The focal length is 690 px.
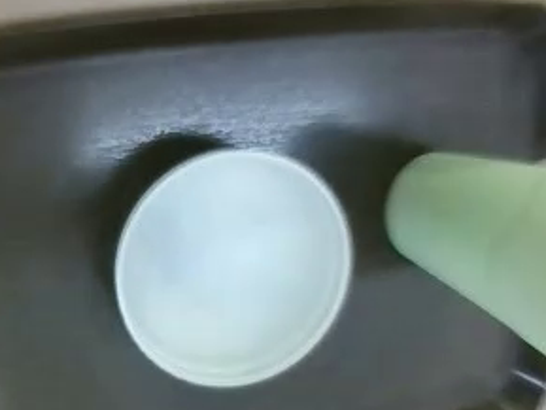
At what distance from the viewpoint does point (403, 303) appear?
452 millimetres

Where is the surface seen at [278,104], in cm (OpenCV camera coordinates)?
(0.4, -5.6, 38.0)

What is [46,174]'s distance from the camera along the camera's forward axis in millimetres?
327

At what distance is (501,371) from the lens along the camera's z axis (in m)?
0.513

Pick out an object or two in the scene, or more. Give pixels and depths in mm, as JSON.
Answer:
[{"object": "tumbler", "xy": [535, 267], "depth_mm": 282}, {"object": "white bowl", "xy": [233, 267], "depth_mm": 367}]

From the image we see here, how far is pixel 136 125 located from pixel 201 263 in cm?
8.0

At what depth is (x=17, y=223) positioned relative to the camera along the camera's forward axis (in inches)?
12.79

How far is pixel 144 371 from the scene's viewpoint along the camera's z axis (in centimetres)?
37.2

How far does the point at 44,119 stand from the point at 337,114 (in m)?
0.169

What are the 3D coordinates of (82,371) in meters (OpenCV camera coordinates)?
(-0.102, 0.091, 0.355)

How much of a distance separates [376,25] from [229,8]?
95 mm

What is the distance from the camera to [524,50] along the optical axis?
45.9 cm

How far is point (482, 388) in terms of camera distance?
1.667 feet

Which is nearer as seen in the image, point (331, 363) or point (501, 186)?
point (501, 186)

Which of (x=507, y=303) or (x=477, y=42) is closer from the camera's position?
(x=507, y=303)

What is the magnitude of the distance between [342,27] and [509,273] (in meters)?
0.171

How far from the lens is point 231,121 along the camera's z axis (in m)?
0.368
